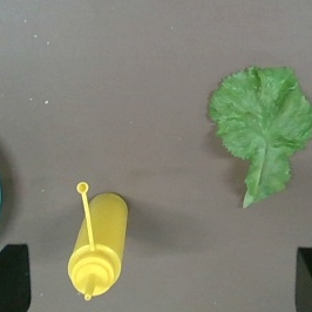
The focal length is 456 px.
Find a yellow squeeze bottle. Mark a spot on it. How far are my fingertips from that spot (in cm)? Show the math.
Where the fingertips would meet: at (167, 257), depth ≈ 16.4 cm
Yellow squeeze bottle: at (99, 245), depth ≈ 40.8 cm
Ahead = object depth - fingertip depth = 40.8 - 16.4 = 24.4 cm
Right of the fingertips ≈ -7.8 cm
Down from the fingertips ≈ 7.9 cm
Straight-line distance = √(ahead² + right² + down²) = √(24.4² + (-7.8)² + 7.9²) = 26.8 cm
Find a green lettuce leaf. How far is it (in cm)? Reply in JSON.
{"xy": [263, 121], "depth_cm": 53.2}
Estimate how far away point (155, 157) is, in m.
0.543
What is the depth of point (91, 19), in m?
0.517
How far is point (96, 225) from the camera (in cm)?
44.6
